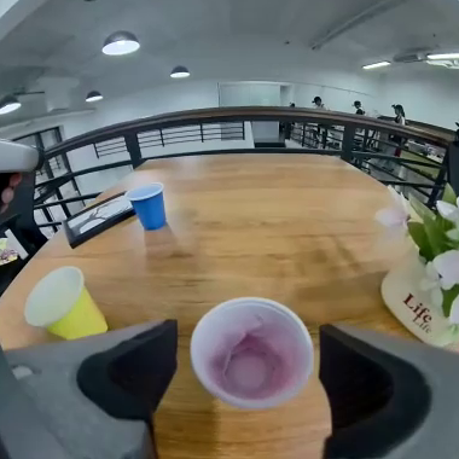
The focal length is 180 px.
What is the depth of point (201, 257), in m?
0.281
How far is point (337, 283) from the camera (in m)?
0.235
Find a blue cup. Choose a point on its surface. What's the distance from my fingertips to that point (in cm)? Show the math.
Where the fingertips would meet: pixel (232, 319), depth ≈ 10.7 cm
Blue cup: pixel (147, 201), depth ≈ 30.4 cm
Ahead = object depth - fingertip depth = 30.4 - 10.7 = 19.7 cm
Right of the fingertips ≈ -16.4 cm
Down from the fingertips ≈ -11.2 cm
Distance = sqrt(ahead^2 + right^2 + down^2) = sqrt(19.7^2 + (-16.4)^2 + (-11.2)^2) = 28.0 cm
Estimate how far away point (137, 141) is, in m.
0.916
